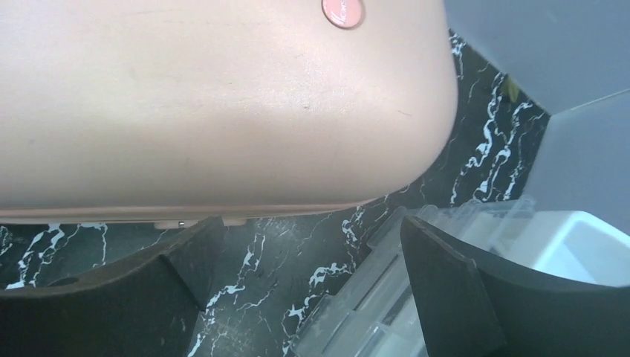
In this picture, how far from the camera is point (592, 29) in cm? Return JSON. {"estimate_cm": 43}
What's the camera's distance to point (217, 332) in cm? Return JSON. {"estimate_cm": 36}
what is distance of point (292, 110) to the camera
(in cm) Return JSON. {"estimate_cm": 17}
